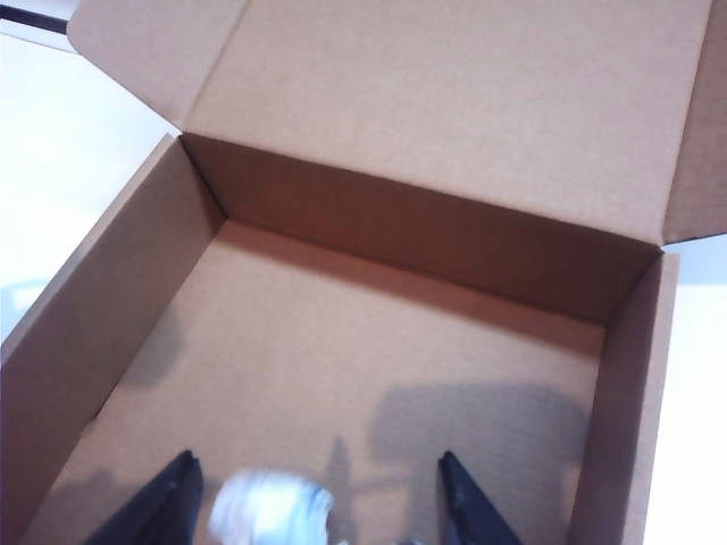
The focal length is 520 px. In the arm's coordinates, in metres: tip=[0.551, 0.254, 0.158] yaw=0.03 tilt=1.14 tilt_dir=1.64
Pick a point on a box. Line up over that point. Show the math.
Box: pixel (387, 258)
Where the gripper would land: (371, 543)
Gap right in the picture ≈ 0.006 m
Gap up in the picture ≈ 0.118 m
Picture right, in the arm's axes = (cos(yaw), sin(yaw)) = (cos(0.03), sin(0.03)) = (1.000, 0.030)
Picture up, in the arm's axes = (-sin(yaw), cos(yaw)) = (-0.030, 1.000)
Move = gap right * picture right + gap up * picture up = 0.006 * (1.000, 0.030) + 0.118 * (-0.030, 1.000) = (0.002, 0.118) m
Target = tip + move = (0.551, 0.254) + (0.002, 0.118) = (0.553, 0.372) m
Length of the move = sqrt(0.002^2 + 0.118^2) = 0.118 m
Lined up to begin with (within 0.02 m)? 0.118 >= 0.02, so no
